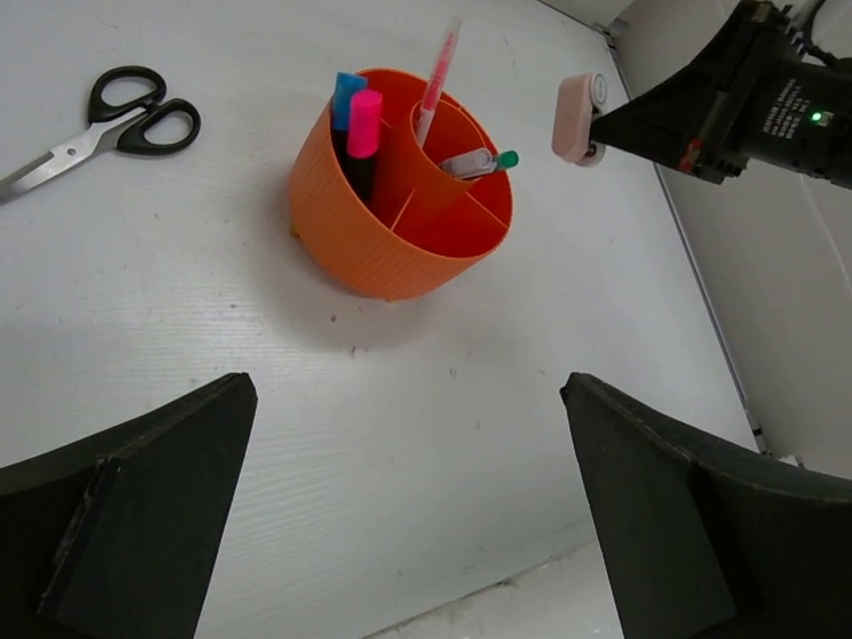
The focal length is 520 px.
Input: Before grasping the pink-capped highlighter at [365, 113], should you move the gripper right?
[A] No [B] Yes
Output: A
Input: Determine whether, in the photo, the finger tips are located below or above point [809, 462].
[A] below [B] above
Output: B
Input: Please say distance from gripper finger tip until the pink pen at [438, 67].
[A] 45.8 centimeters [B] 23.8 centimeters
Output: B
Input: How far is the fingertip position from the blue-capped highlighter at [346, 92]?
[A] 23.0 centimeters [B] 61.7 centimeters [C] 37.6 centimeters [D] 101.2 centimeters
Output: A
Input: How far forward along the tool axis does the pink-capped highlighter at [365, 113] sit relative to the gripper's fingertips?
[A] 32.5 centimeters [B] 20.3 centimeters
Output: B
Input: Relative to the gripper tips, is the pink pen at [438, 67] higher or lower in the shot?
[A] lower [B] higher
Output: B
